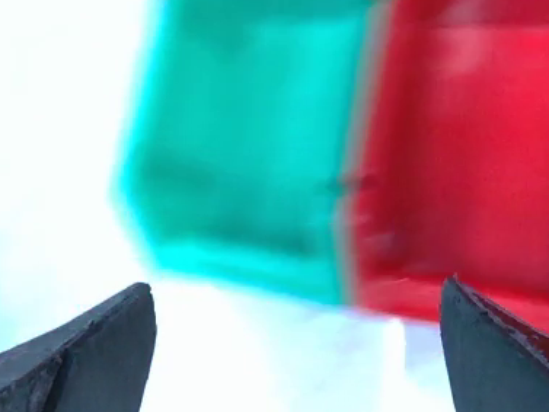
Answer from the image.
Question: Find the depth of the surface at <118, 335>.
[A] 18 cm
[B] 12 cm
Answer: [B] 12 cm

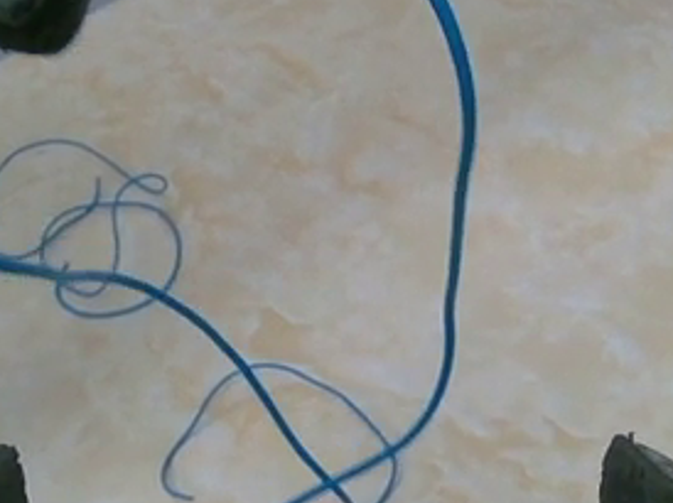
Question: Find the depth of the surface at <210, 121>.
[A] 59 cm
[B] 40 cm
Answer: [A] 59 cm

